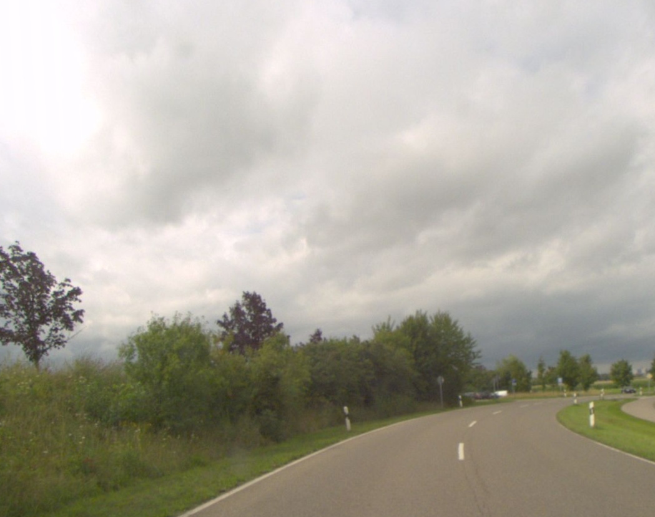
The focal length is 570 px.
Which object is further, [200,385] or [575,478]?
[200,385]

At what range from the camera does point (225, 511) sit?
7.76 metres

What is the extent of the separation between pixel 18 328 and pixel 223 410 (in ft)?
24.3

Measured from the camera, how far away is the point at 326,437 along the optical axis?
68.0ft

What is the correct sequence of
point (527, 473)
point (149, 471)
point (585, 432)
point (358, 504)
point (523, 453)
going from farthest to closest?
point (585, 432) → point (523, 453) → point (149, 471) → point (527, 473) → point (358, 504)

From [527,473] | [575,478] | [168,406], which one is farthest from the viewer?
[168,406]

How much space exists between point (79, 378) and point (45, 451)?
5.52 m

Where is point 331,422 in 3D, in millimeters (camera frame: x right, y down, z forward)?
(211, 7664, 25937)

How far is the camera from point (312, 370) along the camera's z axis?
2777 cm

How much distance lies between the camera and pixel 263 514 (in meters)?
7.49

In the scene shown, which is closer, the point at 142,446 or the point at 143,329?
the point at 142,446

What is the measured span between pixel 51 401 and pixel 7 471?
15.6 ft

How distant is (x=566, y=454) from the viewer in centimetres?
1325

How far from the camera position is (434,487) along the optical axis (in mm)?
9261

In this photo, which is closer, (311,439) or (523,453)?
(523,453)

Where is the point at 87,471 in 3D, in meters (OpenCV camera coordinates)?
(-4.22, 3.75, 9.82)

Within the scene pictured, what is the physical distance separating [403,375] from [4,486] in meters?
36.5

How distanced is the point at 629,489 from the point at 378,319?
45842mm

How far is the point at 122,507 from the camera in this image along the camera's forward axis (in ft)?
28.1

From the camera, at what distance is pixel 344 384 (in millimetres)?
29855

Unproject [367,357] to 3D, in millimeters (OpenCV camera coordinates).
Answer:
(2637, 6355, 36357)

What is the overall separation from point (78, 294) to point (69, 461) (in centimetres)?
1212

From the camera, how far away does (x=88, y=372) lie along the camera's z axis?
52.8ft
